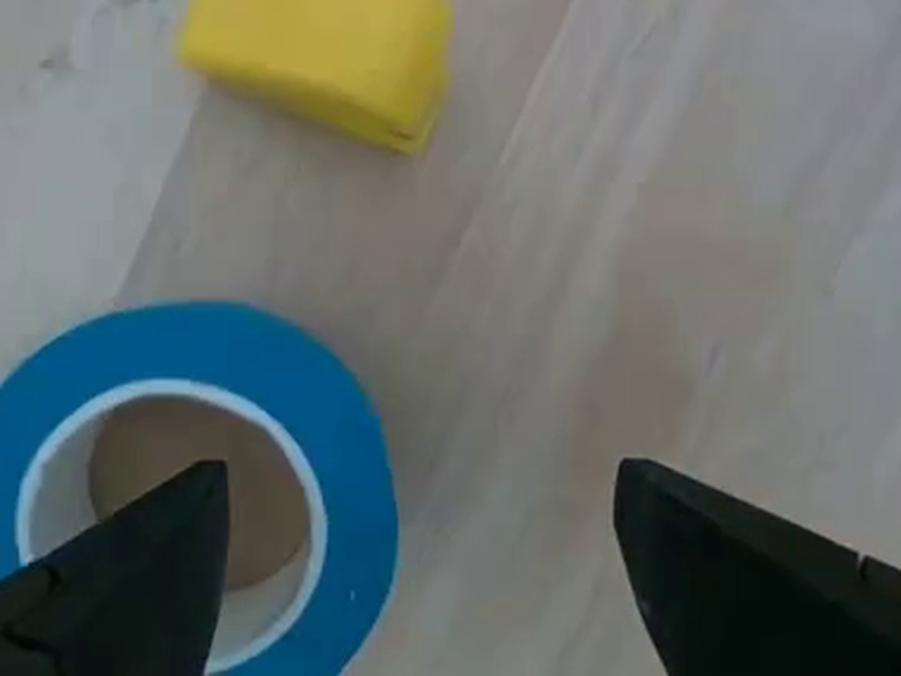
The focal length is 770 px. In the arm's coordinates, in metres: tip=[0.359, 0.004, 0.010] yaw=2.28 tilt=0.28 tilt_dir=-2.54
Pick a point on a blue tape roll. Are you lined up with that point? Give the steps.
Blue tape roll: pixel (356, 513)
Spot straight below the gripper: (407, 463)
Gap right in the picture ~ -0.009 m
Gap up in the picture ~ -0.001 m
Picture right, in the arm's axes = (cos(yaw), sin(yaw)) = (cos(2.28), sin(2.28)) = (-0.651, 0.759)
Picture up, in the arm's axes = (-sin(yaw), cos(yaw)) = (-0.759, -0.651)
Move = gap right * picture right + gap up * picture up = -0.009 * (-0.651, 0.759) + (-0.001) * (-0.759, -0.651) = (0.007, -0.006) m
Goal = tip + move = (0.359, 0.004) + (0.007, -0.006) = (0.366, -0.002) m
Length of the move = sqrt(0.007**2 + (-0.006)**2) = 0.009 m
Lined up (within 0.02 m)? 0.009 < 0.02, so yes
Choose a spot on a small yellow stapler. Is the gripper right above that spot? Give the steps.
Small yellow stapler: pixel (311, 43)
Spot straight below the gripper: (407, 463)
Gap right in the picture ~ -0.015 m
Gap up in the picture ~ 0.058 m
Picture right, in the arm's axes = (cos(yaw), sin(yaw)) = (cos(2.28), sin(2.28)) = (-0.651, 0.759)
Picture up, in the arm's axes = (-sin(yaw), cos(yaw)) = (-0.759, -0.651)
Move = gap right * picture right + gap up * picture up = -0.015 * (-0.651, 0.759) + 0.058 * (-0.759, -0.651) = (-0.034, -0.049) m
Goal = tip + move = (0.359, 0.004) + (-0.034, -0.049) = (0.325, -0.045) m
Length of the move = sqrt((-0.034)**2 + (-0.049)**2) = 0.060 m
Lined up (within 0.02 m)? 0.060 >= 0.02, so no
